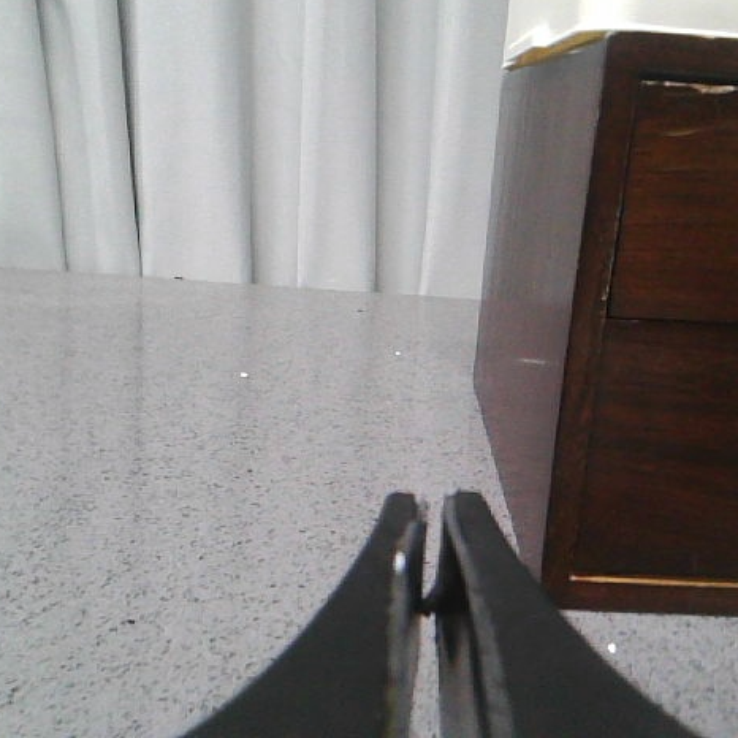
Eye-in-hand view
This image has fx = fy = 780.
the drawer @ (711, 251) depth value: 267 millimetres
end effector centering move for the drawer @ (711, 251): right 96 millimetres, up 2 millimetres
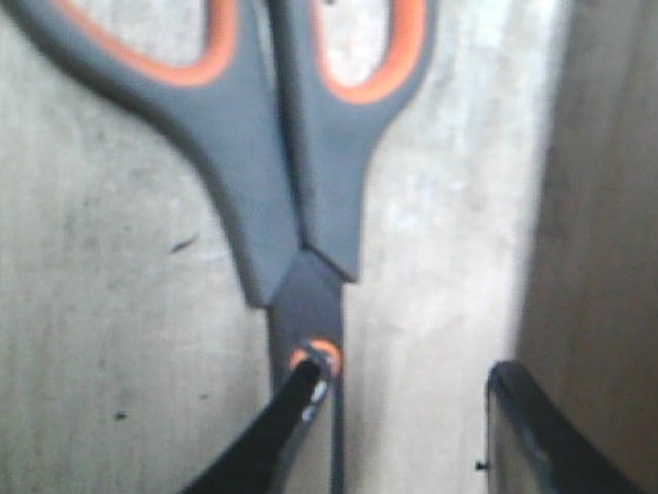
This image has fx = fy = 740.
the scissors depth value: 156 millimetres
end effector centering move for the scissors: left 31 millimetres, up 28 millimetres
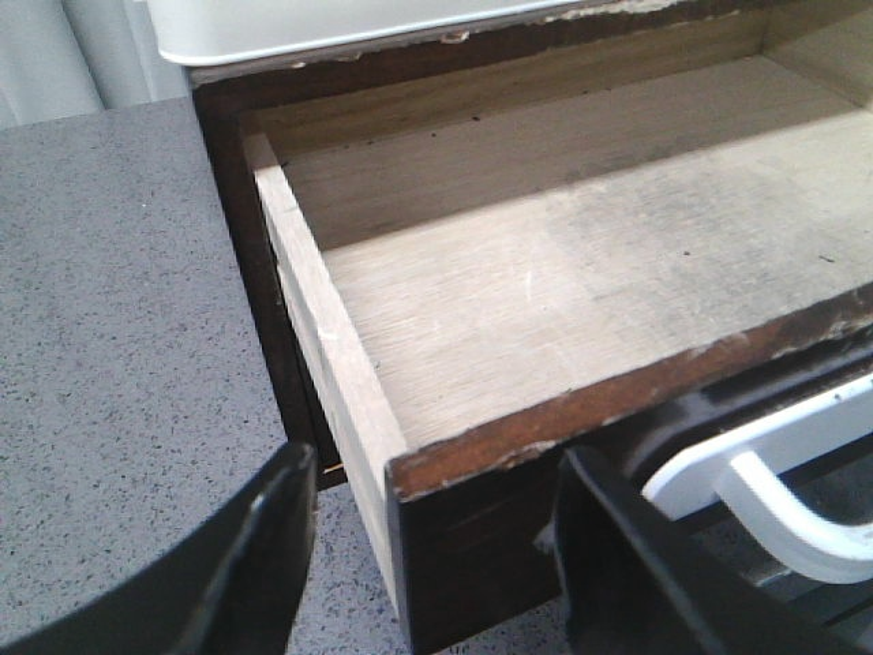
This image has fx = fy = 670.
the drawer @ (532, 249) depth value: 270 millimetres
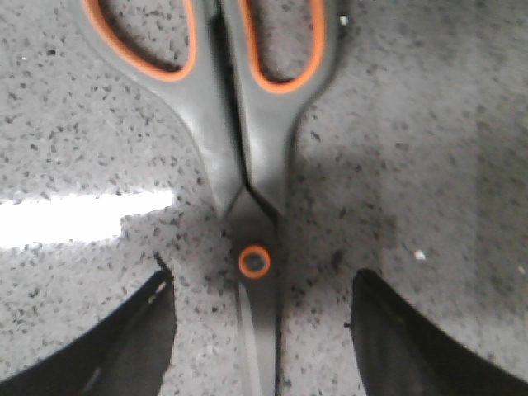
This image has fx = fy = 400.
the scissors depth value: 130 millimetres
